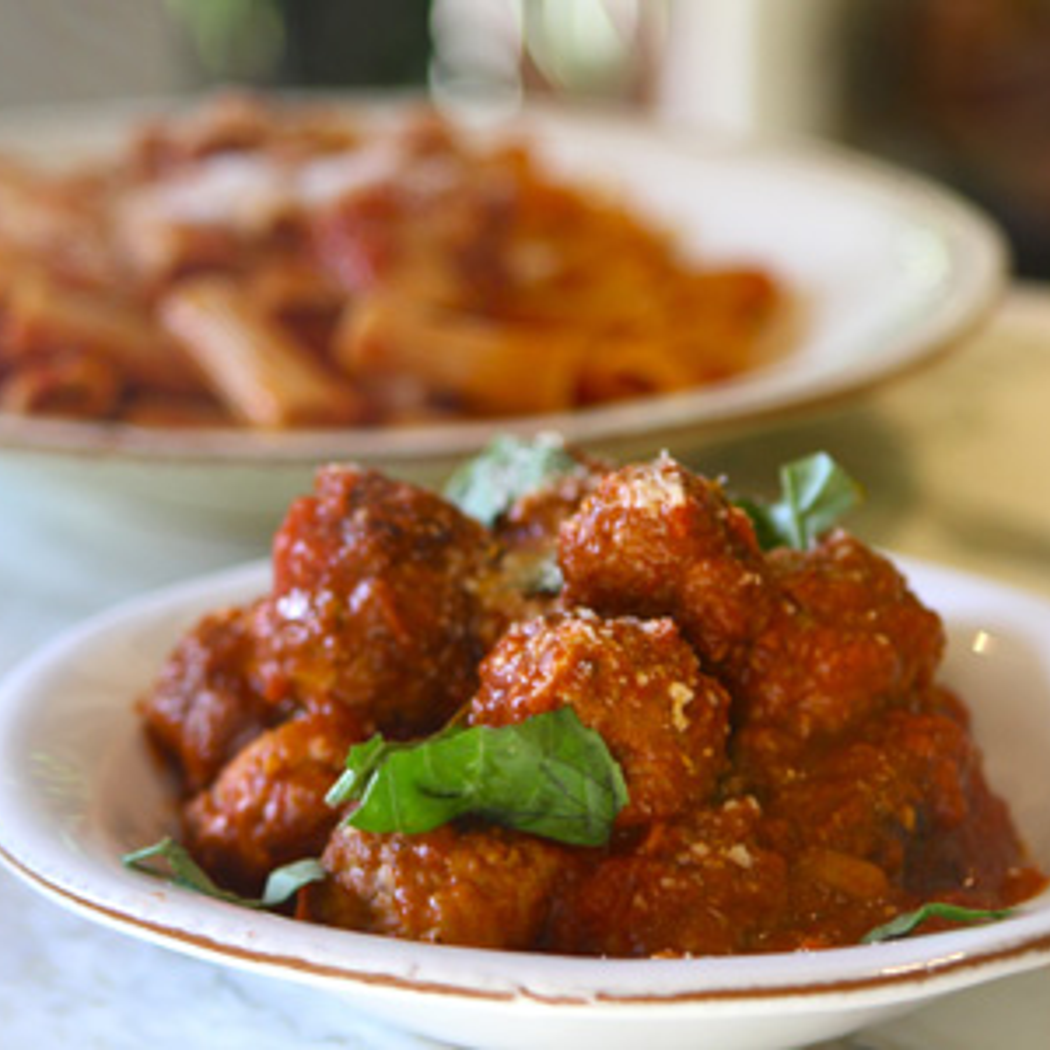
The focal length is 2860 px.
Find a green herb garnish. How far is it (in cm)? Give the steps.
Pixel: (488, 782)
Edge pixels: (334, 785), (621, 778)
Size in the image = sqrt((621 - 334)^2 + (785 - 778)^2) = 287 px
Real size: about 4.8 cm
Depth = focal length * real size / size in the image = 2860 * 4.8 / 287 = 47.8 cm
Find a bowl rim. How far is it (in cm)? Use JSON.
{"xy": [642, 978], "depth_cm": 44.2}
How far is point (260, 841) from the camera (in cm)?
51.1
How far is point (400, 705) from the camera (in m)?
0.524
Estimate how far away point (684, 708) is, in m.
0.481
